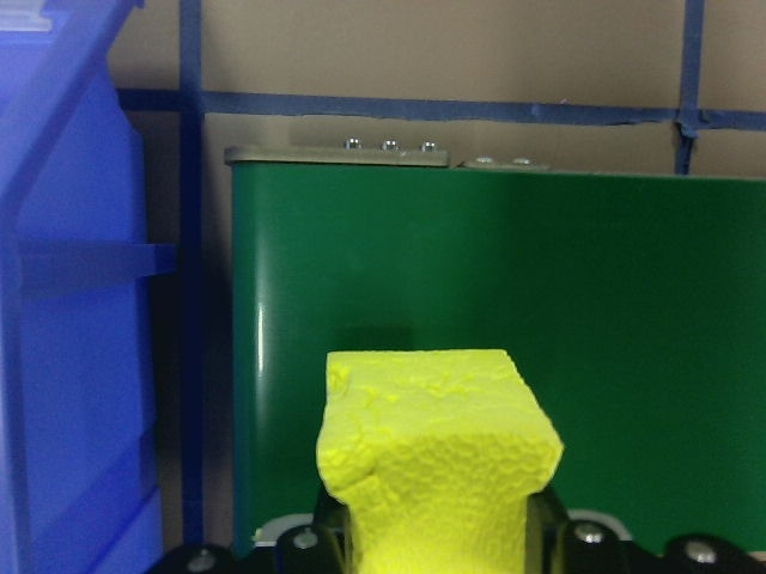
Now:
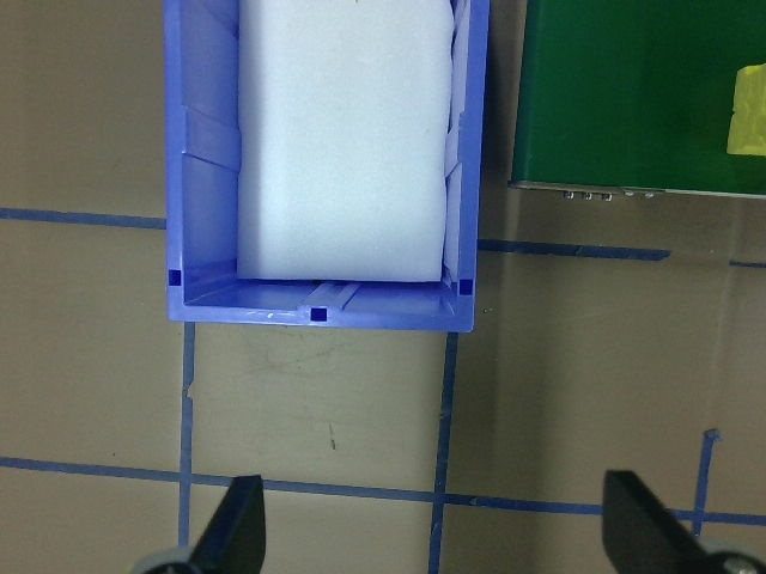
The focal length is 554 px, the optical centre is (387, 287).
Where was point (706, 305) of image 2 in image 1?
out of view
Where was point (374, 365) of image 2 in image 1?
out of view
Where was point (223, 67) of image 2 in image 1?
out of view
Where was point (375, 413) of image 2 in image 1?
out of view
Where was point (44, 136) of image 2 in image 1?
out of view
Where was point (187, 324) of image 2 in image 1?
out of view
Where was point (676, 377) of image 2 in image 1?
out of view
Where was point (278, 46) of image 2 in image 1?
out of view
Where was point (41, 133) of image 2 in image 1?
out of view
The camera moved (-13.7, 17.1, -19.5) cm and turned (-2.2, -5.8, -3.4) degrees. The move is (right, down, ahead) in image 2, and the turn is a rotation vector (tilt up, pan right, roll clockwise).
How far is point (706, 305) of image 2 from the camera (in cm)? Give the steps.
In image 1: out of view, so can't triangulate
Depth by eye ≈ 48.1 cm
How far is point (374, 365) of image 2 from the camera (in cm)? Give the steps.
In image 1: out of view, so can't triangulate
Depth by eye ≈ 50.1 cm
